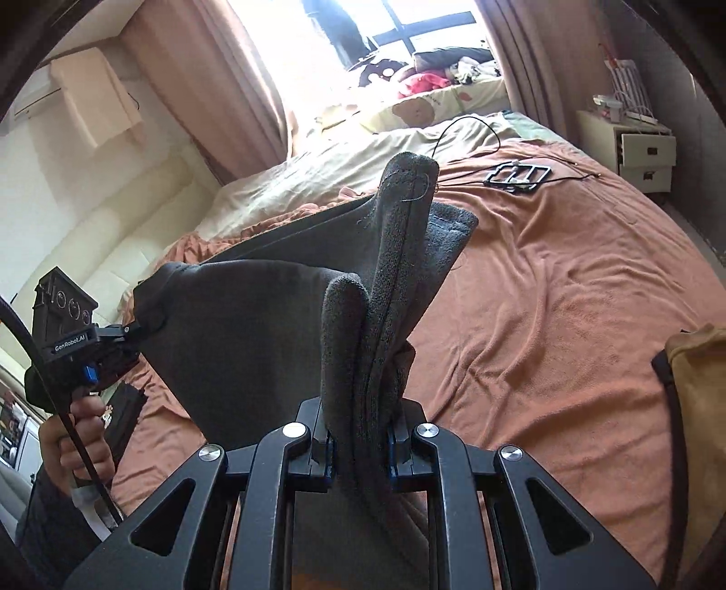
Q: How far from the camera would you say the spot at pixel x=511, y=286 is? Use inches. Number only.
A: 17.1
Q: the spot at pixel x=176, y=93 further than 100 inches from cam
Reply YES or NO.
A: NO
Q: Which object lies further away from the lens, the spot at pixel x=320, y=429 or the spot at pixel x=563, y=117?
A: spot at pixel x=563, y=117
